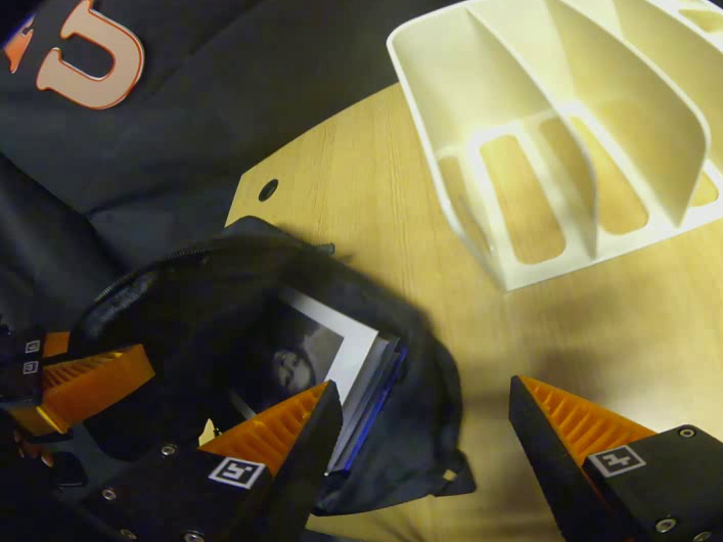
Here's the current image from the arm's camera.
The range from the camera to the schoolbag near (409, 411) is 0.238 m.
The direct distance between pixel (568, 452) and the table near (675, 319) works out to 0.190 m.
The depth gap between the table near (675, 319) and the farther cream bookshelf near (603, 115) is 0.067 m.
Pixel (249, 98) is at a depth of 0.439 m.
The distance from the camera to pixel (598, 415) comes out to 0.086 m.
